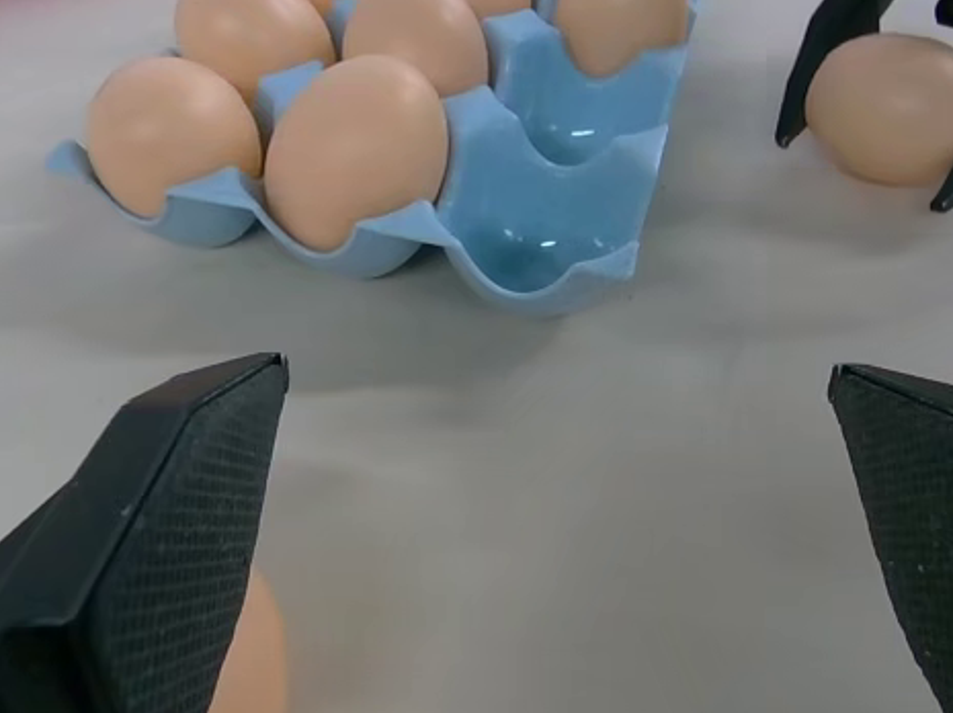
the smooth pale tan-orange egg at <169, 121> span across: 0.035 m
